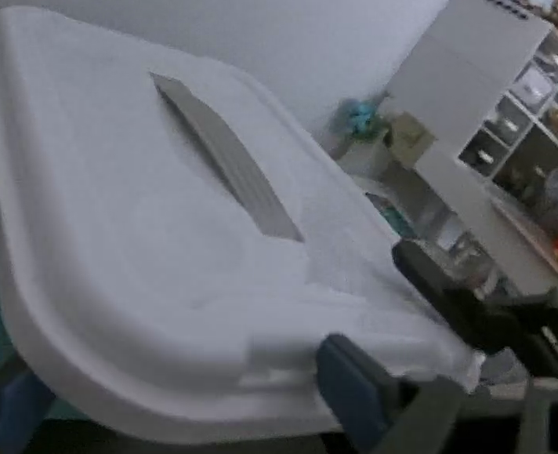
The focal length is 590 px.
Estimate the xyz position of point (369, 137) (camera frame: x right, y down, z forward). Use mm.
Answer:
(109, -105, 679)

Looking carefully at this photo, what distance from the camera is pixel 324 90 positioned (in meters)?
0.671

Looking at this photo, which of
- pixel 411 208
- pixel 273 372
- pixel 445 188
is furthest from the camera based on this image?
pixel 411 208

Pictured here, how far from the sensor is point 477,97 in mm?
589

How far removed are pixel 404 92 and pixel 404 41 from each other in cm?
6.4

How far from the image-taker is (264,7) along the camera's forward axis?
0.577 m

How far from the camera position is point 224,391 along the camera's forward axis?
0.135m

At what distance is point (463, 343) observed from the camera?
0.211 meters

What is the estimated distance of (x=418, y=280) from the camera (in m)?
0.220

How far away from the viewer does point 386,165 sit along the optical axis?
2.282 feet

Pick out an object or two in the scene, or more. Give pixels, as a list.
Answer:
- lid (161,224)

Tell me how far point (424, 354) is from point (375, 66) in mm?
544

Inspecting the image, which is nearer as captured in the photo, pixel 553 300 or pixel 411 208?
pixel 553 300

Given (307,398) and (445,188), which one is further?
(445,188)

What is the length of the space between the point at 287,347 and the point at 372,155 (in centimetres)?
56.2

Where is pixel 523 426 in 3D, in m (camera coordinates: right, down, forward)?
(0.040, 0.031, 0.082)

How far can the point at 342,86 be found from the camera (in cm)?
67.6

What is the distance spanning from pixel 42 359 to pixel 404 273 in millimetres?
148
